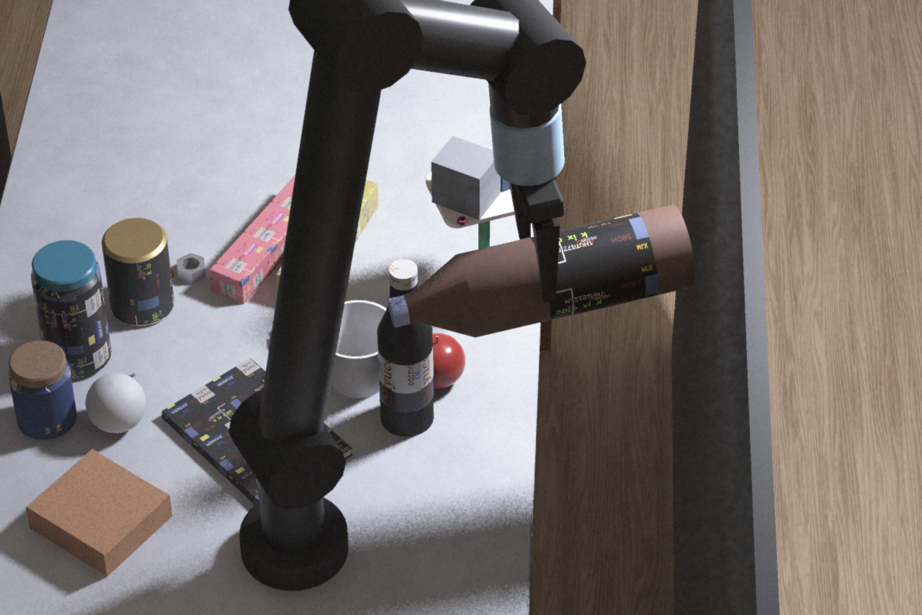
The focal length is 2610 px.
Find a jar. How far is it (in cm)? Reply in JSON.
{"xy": [72, 304], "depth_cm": 287.0}
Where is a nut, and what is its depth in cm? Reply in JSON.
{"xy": [191, 274], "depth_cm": 305.3}
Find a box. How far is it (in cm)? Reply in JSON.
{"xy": [254, 250], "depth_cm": 305.4}
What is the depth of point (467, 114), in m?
3.278
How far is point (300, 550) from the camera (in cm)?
272.7
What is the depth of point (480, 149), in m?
2.903
